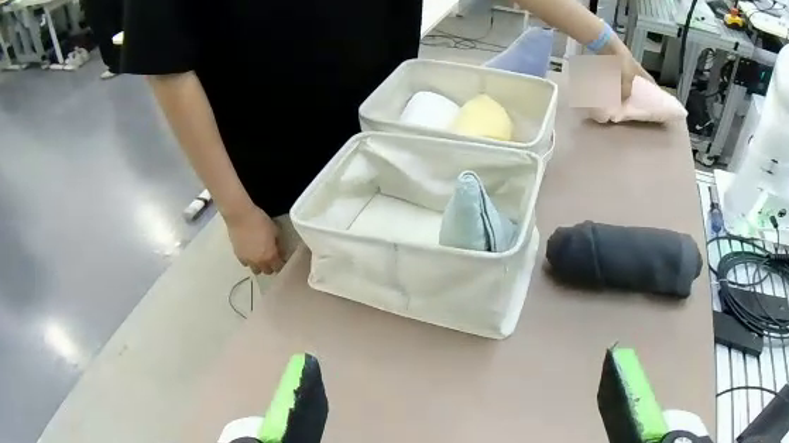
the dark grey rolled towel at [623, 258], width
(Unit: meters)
The dark grey rolled towel at [623, 258] is roughly 0.090 meters across.

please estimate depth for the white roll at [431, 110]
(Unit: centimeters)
The estimated depth of the white roll at [431, 110] from the camera is 86.6 centimeters.

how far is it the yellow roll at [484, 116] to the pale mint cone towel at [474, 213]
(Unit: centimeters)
The actual distance between the yellow roll at [484, 116] and the pale mint cone towel at [474, 213] is close to 38.1 centimeters.

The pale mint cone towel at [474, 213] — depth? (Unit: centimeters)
From where the picture was taken, the pale mint cone towel at [474, 213] is about 53.0 centimeters away.

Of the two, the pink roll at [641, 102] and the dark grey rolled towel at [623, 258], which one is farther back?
Of the pink roll at [641, 102] and the dark grey rolled towel at [623, 258], the more distant from the viewpoint is the pink roll.

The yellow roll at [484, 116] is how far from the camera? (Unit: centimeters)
The yellow roll at [484, 116] is at a depth of 86.6 centimeters.

